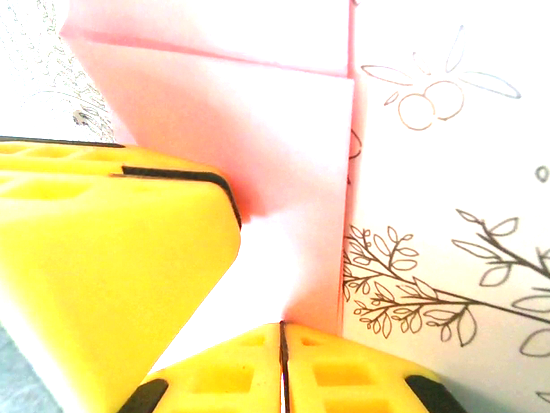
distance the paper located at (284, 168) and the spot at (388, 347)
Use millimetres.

41

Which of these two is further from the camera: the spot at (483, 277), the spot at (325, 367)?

spot at (325, 367)

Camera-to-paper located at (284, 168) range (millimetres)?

65

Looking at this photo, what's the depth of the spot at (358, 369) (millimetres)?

69

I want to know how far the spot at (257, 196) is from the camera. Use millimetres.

74

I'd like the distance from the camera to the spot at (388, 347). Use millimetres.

69

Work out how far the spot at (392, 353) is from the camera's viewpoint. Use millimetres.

69

